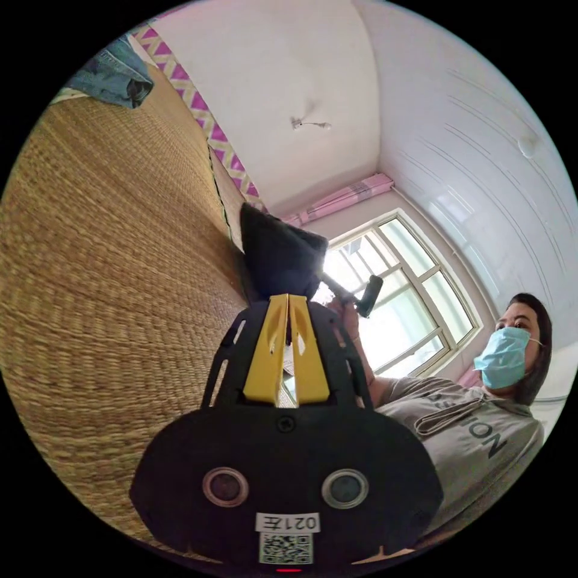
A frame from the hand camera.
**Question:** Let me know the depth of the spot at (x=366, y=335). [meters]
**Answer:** 2.16 m

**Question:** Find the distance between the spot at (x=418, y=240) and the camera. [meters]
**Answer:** 2.26 m

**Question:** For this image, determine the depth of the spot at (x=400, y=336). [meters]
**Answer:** 2.04 m

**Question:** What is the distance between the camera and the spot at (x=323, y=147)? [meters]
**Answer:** 1.89 m

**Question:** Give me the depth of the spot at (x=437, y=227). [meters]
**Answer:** 1.97 m

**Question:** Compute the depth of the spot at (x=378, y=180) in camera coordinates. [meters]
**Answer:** 2.41 m

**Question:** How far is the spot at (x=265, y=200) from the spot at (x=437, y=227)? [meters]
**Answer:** 2.76 m

